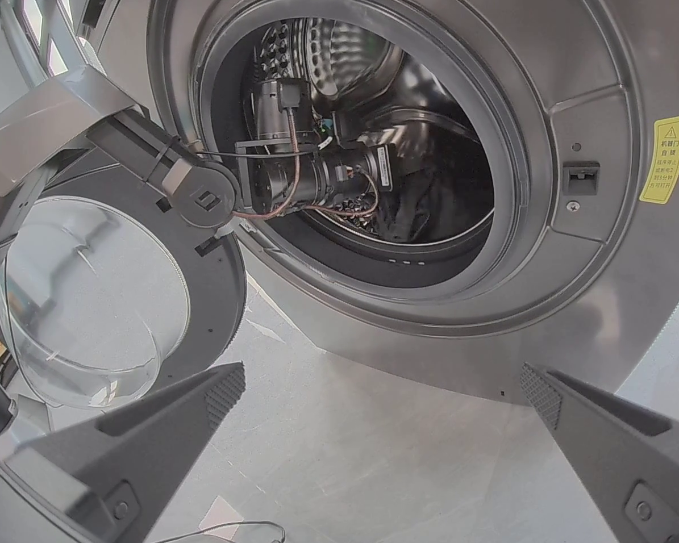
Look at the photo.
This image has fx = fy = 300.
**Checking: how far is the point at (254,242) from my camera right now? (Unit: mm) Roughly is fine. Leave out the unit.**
435

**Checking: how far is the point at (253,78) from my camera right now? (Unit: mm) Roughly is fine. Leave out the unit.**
261

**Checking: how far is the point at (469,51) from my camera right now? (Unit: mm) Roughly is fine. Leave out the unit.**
113

